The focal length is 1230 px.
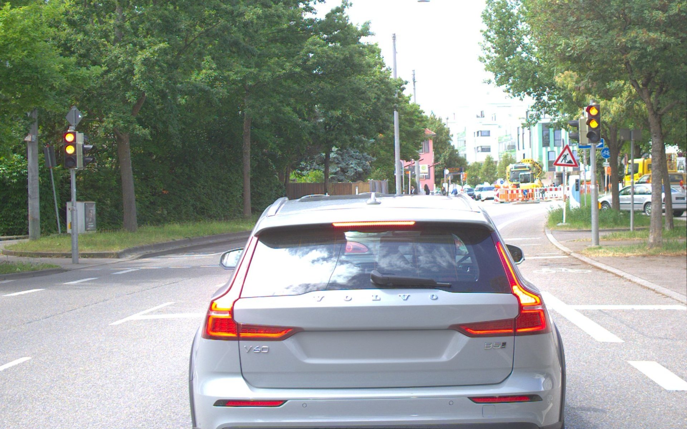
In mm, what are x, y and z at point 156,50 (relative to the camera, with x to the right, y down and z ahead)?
(-5385, -4641, 35750)

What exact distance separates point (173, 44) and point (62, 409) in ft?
81.4

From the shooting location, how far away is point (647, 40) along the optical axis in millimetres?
22930

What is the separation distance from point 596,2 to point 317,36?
27179 mm

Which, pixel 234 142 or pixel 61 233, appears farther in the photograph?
pixel 234 142

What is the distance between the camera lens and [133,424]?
8.24m

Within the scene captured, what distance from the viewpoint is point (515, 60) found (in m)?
39.9

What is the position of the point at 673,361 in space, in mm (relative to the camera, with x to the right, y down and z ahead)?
(2940, 1332, 10861)

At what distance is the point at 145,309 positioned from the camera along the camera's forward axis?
17266 millimetres

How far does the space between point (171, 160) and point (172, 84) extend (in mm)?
11994

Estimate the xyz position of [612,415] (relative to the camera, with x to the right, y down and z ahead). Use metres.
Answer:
(1.83, 1.38, 8.29)

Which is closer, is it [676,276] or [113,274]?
[676,276]

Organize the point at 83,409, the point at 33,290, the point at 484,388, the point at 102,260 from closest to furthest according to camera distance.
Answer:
the point at 484,388 < the point at 83,409 < the point at 33,290 < the point at 102,260

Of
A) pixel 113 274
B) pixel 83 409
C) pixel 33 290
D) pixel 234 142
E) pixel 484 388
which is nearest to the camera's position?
pixel 484 388

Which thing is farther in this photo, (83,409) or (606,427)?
(83,409)

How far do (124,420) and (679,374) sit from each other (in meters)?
4.66

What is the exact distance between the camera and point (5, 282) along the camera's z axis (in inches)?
971

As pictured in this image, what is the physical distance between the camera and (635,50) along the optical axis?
25677 mm

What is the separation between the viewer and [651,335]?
500 inches

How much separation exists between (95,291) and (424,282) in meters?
15.1

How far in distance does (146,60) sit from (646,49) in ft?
50.3

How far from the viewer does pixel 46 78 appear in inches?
952

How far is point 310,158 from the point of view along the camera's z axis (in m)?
68.5
